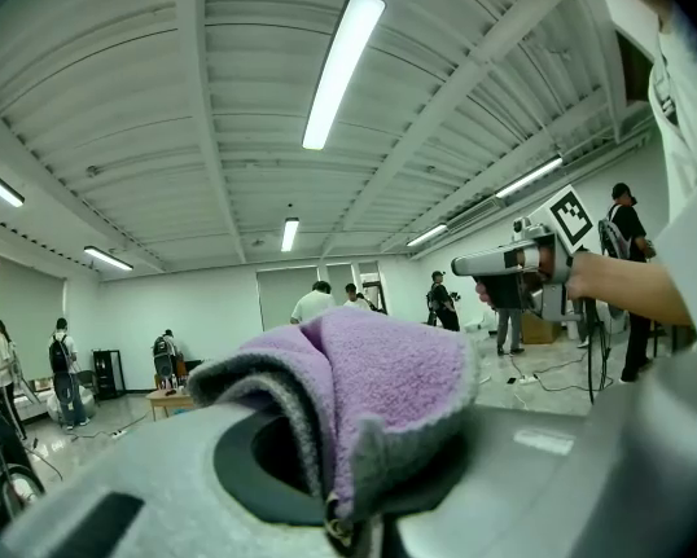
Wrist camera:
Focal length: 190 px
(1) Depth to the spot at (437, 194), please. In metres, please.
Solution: 3.32 meters
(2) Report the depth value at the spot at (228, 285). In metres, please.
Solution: 4.09 meters
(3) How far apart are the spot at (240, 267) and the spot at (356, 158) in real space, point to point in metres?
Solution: 3.65 meters
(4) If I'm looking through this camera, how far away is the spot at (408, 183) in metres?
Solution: 2.84 meters
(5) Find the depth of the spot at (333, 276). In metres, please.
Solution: 5.28 meters
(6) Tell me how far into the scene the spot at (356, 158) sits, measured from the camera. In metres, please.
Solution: 2.15 meters
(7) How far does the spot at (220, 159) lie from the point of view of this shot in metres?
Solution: 1.61 meters
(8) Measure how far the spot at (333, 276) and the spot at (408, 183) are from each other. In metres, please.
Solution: 3.12 meters
